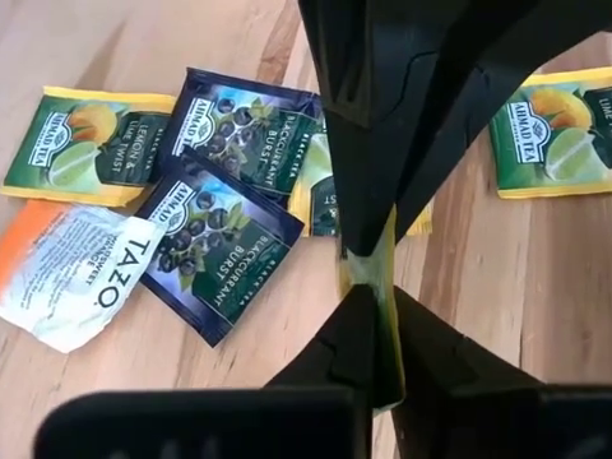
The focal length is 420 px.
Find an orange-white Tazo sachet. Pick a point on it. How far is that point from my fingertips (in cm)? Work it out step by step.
Where the fingertips would meet: pixel (381, 301), depth ≈ 10.9 cm
Orange-white Tazo sachet: pixel (55, 279), depth ≈ 18.4 cm
Ahead = object depth - fingertip depth = 18.4 - 10.9 = 7.5 cm
Right of the fingertips ≈ -13.8 cm
Down from the fingertips ≈ 0.3 cm
Straight-line distance = √(ahead² + right² + down²) = √(7.5² + (-13.8)² + 0.3²) = 15.7 cm
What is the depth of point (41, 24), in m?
0.246
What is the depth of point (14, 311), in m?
0.183
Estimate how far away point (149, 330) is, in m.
0.185
